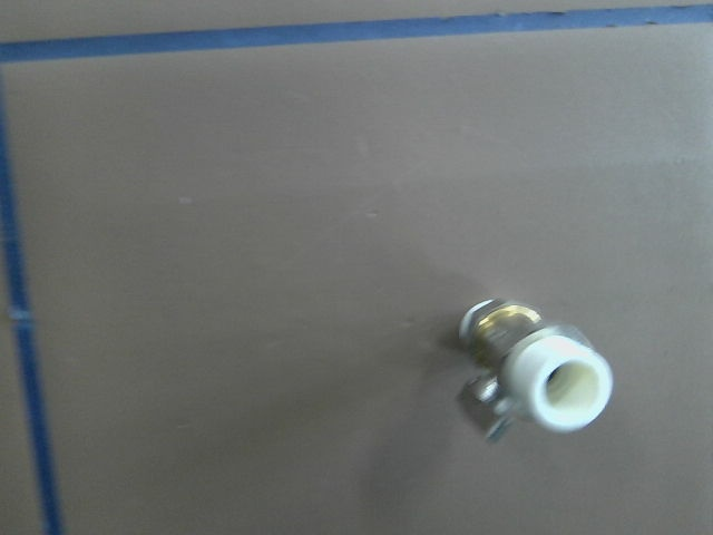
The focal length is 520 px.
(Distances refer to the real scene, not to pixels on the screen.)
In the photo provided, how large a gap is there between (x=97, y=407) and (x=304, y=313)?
0.122 meters

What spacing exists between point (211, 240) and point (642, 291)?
9.79 inches

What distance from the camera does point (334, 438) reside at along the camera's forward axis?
11.61 inches

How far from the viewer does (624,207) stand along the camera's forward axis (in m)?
0.298

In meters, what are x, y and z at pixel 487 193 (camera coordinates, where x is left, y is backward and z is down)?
(-0.073, -0.289, -0.043)

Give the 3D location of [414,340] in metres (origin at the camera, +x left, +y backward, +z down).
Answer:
(-0.033, -0.294, 0.040)

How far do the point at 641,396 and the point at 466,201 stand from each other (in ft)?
0.526

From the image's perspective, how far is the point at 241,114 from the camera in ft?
0.890

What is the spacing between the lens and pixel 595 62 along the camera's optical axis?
0.943ft

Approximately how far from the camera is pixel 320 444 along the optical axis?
0.294 m

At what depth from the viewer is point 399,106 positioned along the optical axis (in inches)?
10.99

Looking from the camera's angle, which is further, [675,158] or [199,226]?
[675,158]

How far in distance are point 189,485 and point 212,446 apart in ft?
0.084

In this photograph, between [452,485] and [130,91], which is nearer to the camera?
[130,91]

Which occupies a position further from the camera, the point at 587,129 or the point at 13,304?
the point at 587,129

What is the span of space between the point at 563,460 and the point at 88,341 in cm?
27.9

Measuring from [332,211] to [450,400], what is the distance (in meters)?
0.128

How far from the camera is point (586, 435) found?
1.018ft

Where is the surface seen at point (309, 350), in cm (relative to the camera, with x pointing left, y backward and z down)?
(2.7, -28.8, 4.4)

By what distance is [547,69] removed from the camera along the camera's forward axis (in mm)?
285

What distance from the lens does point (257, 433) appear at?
0.290 m
